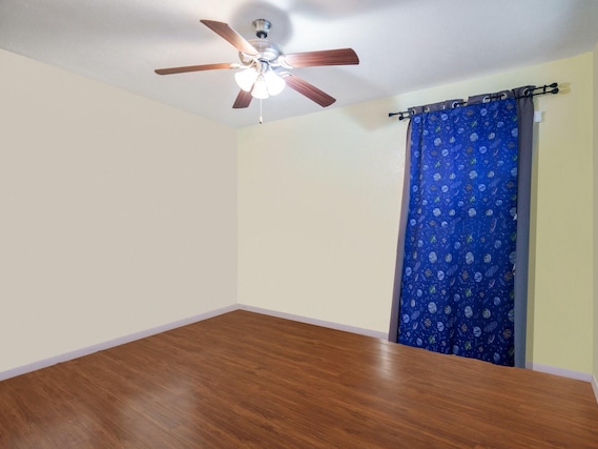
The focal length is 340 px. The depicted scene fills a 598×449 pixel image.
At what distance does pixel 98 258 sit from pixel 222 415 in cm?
198

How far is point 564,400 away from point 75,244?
156 inches

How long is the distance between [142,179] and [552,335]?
3.98 metres

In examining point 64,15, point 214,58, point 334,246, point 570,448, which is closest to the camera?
point 570,448

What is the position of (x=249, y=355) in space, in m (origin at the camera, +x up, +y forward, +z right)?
(-1.18, 3.09, -0.44)

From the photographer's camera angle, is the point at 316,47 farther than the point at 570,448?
Yes

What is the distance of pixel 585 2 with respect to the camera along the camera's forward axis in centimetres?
188

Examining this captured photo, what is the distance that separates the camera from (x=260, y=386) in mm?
2506

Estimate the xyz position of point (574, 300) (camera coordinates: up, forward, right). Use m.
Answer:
(-0.57, 2.50, 2.09)

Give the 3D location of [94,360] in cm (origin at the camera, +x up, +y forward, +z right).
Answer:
(-117, 302, -176)

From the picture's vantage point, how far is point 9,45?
8.41ft

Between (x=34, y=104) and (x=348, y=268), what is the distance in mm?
3180

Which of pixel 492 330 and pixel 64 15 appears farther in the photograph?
pixel 492 330

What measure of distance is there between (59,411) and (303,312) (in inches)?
97.3

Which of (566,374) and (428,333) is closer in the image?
(566,374)

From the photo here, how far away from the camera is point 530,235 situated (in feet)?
8.82

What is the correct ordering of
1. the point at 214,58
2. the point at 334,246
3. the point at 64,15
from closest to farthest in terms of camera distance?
the point at 64,15 → the point at 214,58 → the point at 334,246

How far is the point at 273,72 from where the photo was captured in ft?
7.67

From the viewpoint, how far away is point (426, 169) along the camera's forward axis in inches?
125

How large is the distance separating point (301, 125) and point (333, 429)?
3.22 m

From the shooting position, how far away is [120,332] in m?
3.42

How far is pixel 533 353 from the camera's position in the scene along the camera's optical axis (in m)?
2.67

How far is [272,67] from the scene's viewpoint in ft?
7.90
